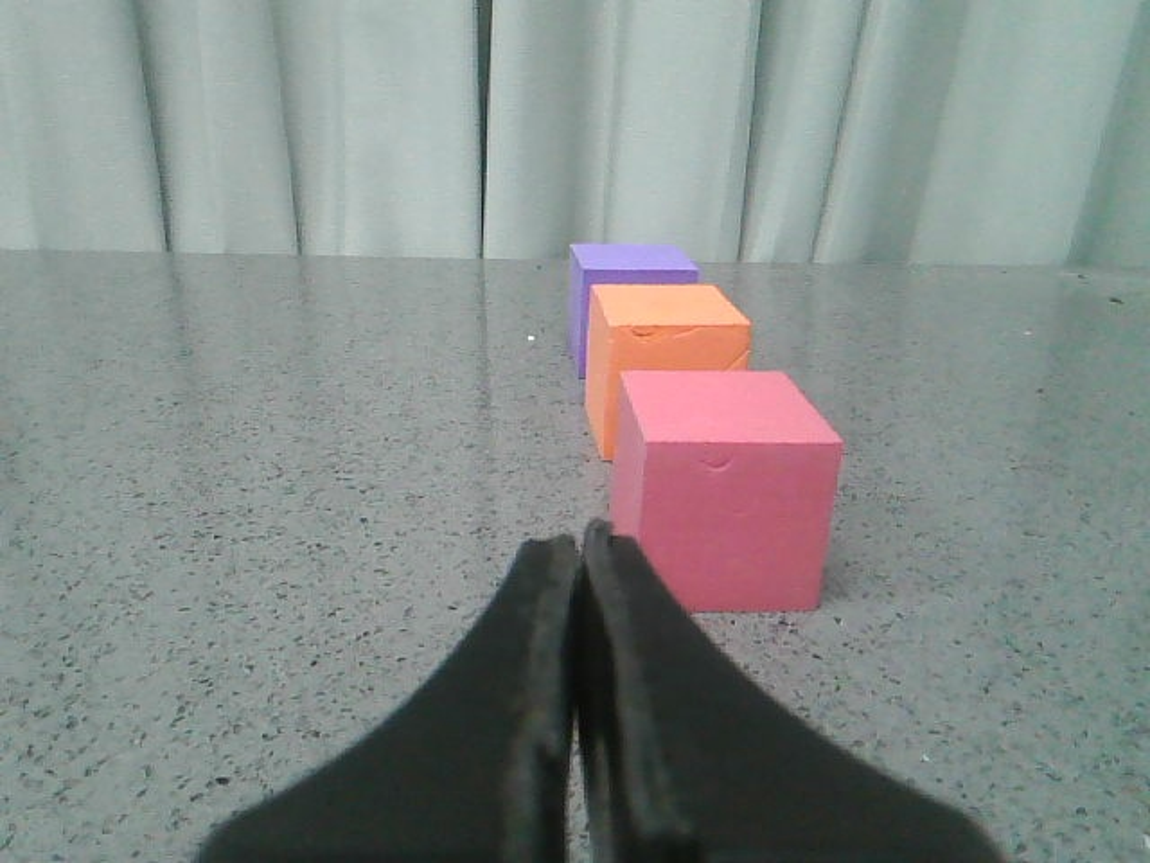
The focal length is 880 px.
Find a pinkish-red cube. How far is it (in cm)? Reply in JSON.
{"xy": [725, 477], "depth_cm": 26.0}
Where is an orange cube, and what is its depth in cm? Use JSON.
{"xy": [644, 328], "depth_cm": 35.2}
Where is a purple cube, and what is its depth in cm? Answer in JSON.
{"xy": [597, 261], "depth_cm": 45.7}
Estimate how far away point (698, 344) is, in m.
0.36
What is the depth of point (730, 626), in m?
0.27
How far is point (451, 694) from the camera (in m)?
0.08
